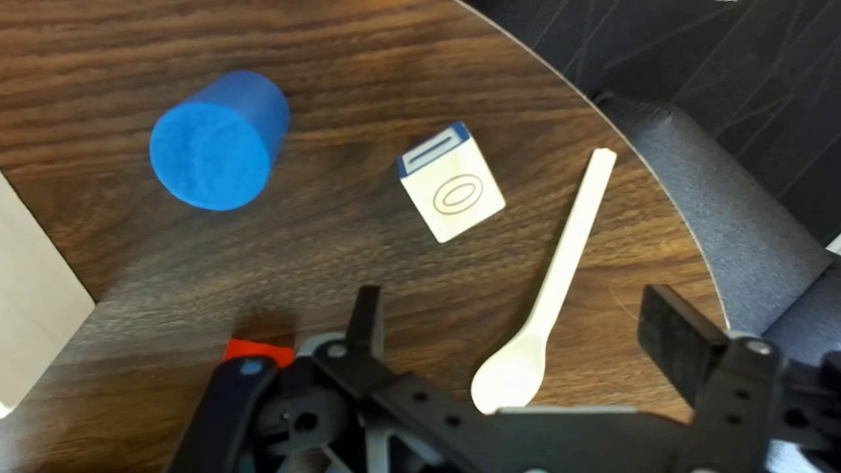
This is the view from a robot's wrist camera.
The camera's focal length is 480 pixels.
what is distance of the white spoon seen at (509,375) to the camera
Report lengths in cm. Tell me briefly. Its depth is about 25.4 centimetres.
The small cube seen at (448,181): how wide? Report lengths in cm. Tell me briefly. I'd say 2.9 centimetres.
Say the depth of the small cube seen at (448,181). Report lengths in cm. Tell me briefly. The camera is 17.2 centimetres from the small cube seen at (448,181).
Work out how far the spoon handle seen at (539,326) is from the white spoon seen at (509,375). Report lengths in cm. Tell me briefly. Estimated: 3.5 centimetres.
